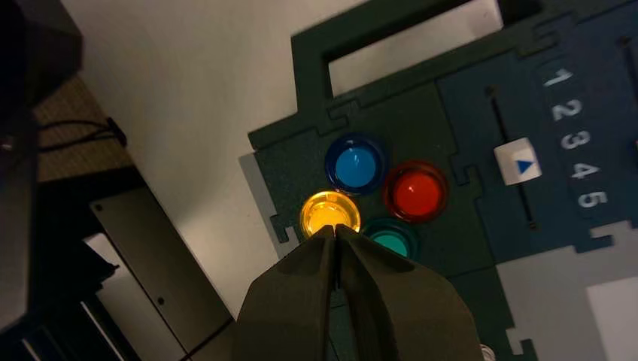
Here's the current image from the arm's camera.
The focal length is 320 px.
**Question:** Range to the small round glowing yellow button near <329, 213>? Answer in cm. Use a full sentence.
**Answer:** The camera depth at the small round glowing yellow button near <329, 213> is 17.5 cm.

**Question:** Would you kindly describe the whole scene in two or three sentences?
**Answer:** A dark board made of interlocking puzzle-like pieces lies on a pale surface, with a cluster of round coloured buttons and a slider beside a column of numbers. The dark fingers of a gripper reach in from the bottom of the view. The left side is dim, with dark equipment, a cable and grey panels partly visible.

**Question:** Given point <558, 174> and point <418, 284>, return the one closer to the camera. Use a full sentence.
**Answer:** Between point <558, 174> and point <418, 284>, the lens is nearest to point <418, 284>.

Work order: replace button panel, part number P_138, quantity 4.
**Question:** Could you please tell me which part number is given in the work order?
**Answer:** The part number given in the work order is P_138.

**Question:** Pick the nearer of point <575, 146> and point <253, 108>. Use a full sentence.
**Answer:** Looking at point <575, 146> and point <253, 108>, the camera sits closer to point <575, 146>.

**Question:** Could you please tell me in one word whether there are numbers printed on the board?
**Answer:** Yes

